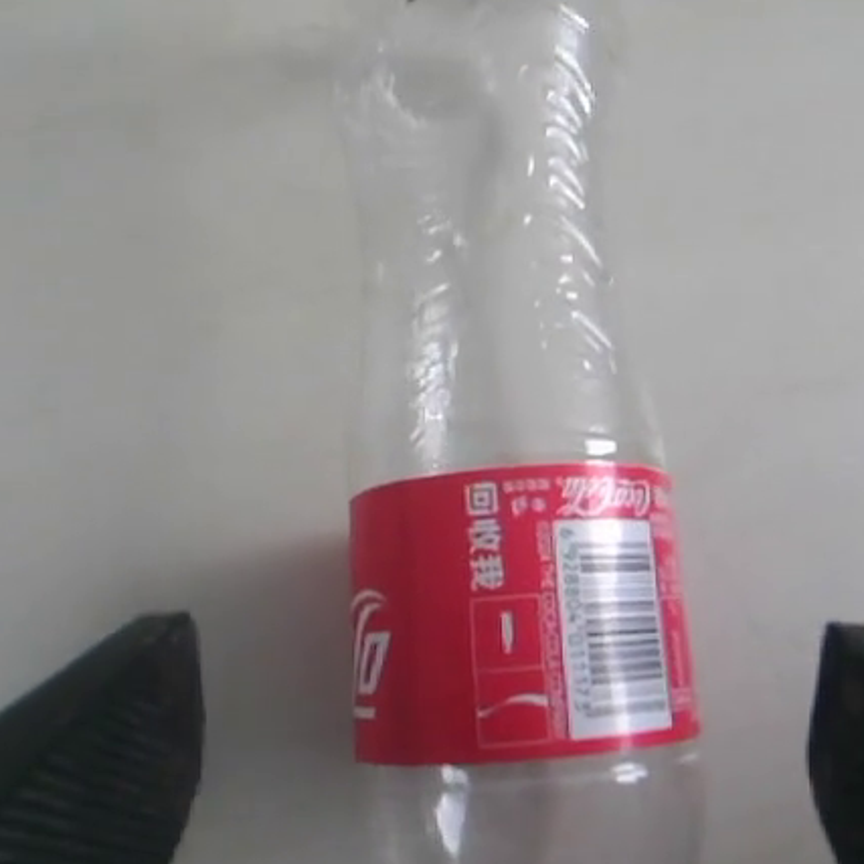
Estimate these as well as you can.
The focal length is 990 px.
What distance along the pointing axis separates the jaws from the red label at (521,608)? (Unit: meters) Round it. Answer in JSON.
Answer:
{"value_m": 0.04}
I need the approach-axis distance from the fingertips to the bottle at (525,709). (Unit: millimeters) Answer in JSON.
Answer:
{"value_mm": 30}
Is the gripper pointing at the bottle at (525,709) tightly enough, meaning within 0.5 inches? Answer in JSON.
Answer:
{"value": false}
